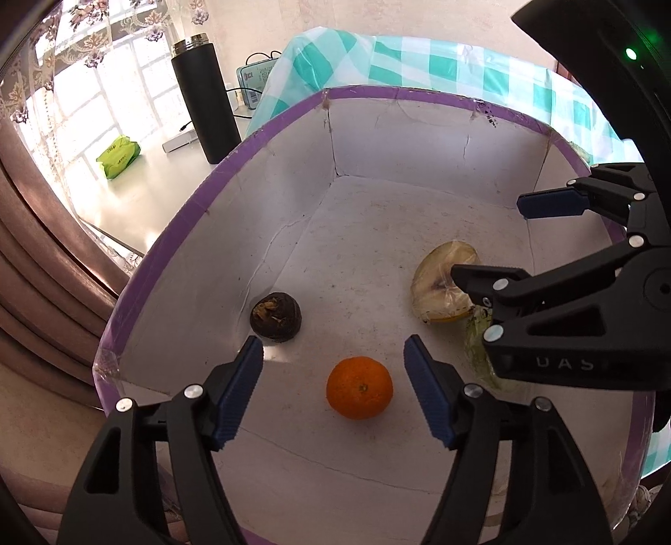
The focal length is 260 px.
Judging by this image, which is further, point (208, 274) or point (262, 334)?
point (262, 334)

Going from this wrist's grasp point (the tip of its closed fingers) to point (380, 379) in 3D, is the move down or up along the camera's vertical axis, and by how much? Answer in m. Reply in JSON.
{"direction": "down", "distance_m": 0.027}

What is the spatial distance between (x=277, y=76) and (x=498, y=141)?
9.44 inches

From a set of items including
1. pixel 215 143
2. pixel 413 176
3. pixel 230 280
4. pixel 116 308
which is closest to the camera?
pixel 116 308

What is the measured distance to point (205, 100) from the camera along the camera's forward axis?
26.8 cm

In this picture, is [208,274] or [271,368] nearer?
[208,274]

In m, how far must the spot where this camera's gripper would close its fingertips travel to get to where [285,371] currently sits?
0.073

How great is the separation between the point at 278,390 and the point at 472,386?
14.4 centimetres

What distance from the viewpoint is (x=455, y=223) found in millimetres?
242

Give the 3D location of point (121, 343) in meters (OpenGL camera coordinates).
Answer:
(-0.103, -0.033, -0.090)

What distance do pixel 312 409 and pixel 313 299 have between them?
90 millimetres

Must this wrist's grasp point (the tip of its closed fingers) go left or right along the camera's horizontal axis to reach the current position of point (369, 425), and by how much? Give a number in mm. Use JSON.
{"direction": "right", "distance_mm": 24}

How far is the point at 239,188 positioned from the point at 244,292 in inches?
3.20

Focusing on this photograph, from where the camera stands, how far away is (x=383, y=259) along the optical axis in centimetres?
22.9

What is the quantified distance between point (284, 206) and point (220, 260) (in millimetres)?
86

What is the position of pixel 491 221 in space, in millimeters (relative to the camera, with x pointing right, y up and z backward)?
(169, 59, -238)

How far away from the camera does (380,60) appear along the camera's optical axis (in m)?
0.330

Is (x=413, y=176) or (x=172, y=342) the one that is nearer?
(x=172, y=342)

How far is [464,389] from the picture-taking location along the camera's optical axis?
0.224ft

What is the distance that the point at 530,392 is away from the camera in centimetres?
14.2

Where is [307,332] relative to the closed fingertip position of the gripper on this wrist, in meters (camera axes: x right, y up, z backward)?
(-0.021, -0.009, -0.068)

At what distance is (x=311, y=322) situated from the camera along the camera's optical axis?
204mm

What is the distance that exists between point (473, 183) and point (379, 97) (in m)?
0.139

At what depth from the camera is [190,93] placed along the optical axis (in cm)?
25.1

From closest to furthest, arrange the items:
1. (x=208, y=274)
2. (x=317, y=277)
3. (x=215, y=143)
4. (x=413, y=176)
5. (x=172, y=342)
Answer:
(x=172, y=342) < (x=208, y=274) < (x=317, y=277) < (x=413, y=176) < (x=215, y=143)

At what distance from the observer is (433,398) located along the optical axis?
7.2 centimetres

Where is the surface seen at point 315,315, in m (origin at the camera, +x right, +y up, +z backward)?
(-0.015, -0.032, -0.206)
